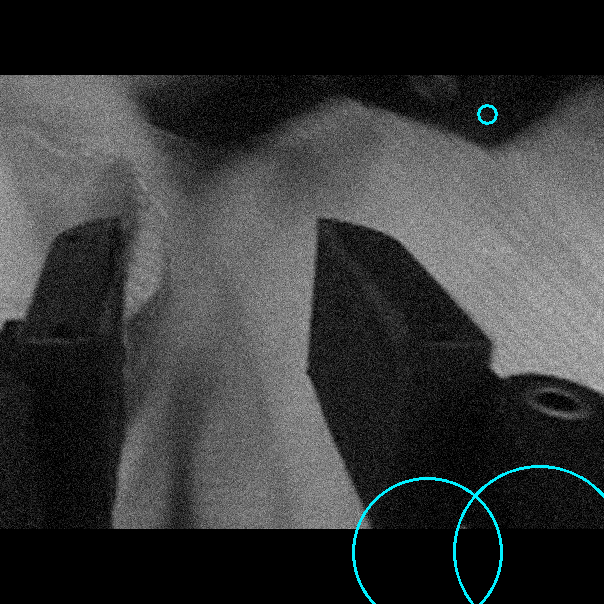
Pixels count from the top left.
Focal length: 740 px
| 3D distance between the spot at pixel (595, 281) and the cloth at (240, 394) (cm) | 7 |
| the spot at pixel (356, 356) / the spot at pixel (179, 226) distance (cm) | 7 |
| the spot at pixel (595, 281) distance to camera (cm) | 16 |
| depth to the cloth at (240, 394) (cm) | 15 |
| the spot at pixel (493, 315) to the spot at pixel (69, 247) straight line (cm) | 9 |
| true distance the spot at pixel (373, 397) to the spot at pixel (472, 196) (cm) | 9 |
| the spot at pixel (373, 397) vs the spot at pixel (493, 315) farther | spot at pixel (493, 315) |
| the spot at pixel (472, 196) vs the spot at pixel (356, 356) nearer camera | spot at pixel (356, 356) |
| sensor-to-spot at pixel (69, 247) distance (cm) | 9 |
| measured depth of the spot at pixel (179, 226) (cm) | 15 |
